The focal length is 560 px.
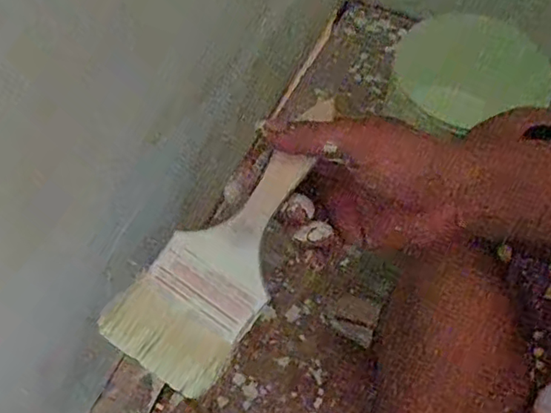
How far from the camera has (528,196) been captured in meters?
0.369

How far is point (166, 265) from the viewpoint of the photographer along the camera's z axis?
330mm

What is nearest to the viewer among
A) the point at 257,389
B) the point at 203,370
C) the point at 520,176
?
the point at 203,370

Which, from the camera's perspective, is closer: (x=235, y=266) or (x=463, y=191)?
(x=235, y=266)

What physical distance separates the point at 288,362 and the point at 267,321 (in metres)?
0.047

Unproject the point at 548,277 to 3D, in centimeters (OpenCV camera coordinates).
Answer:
(18.7, 4.9, 38.5)

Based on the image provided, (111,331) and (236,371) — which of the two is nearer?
(111,331)

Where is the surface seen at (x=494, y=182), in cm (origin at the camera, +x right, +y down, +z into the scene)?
(14.6, -1.6, 37.4)

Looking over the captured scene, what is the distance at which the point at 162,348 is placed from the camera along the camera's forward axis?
330mm

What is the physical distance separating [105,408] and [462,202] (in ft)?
1.233

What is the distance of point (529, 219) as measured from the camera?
37.6 cm

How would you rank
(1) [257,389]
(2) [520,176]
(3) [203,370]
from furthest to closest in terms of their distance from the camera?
(1) [257,389] > (2) [520,176] > (3) [203,370]

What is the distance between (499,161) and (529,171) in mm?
19

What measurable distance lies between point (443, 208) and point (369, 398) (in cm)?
24.5

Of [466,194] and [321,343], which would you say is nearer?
[466,194]

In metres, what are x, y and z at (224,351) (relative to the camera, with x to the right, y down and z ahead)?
(-0.030, 0.085, 0.328)

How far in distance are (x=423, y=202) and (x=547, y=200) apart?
0.081 metres

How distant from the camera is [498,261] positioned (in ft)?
1.300

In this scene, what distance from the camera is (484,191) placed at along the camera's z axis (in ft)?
1.248

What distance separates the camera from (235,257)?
0.331 meters

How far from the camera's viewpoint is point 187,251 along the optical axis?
33.1 centimetres

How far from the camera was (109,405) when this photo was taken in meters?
0.531

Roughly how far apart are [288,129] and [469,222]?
0.528ft
